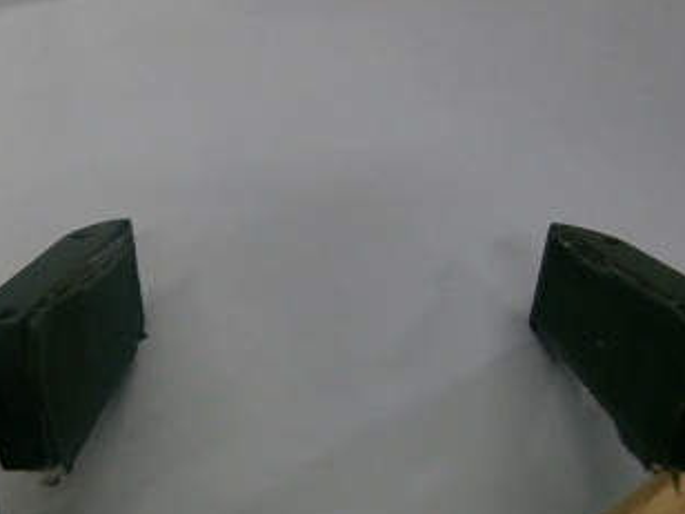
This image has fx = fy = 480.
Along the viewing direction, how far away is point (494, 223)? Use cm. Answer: Its depth is about 12.6 cm.
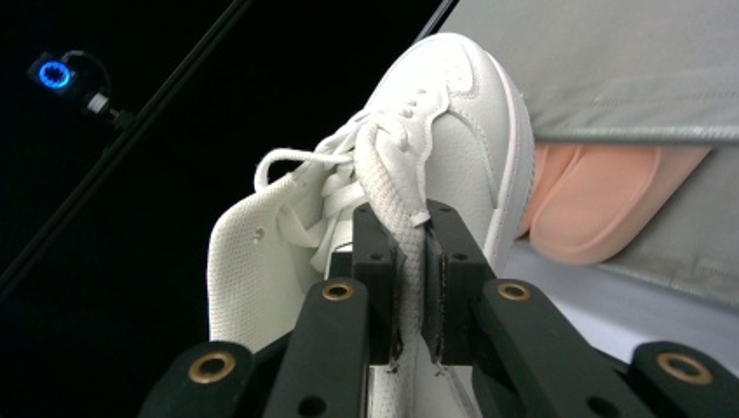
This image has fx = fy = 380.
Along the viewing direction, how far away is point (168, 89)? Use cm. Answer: Its depth is about 102.5 cm.
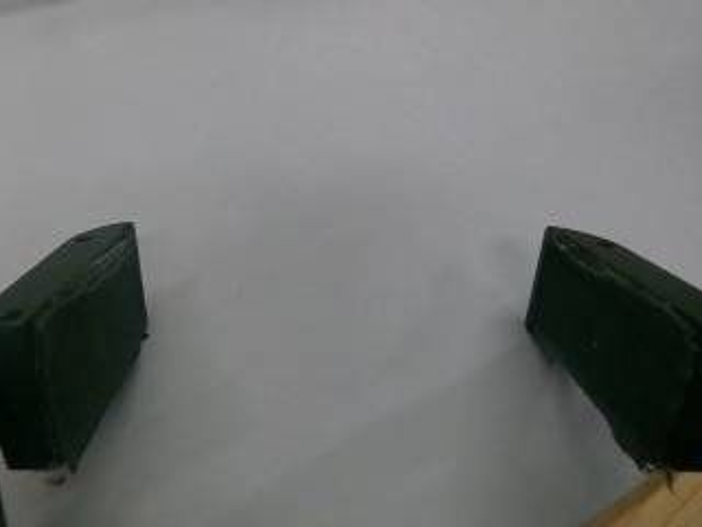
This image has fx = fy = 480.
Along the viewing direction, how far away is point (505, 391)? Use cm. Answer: Its depth is about 10.2 cm.
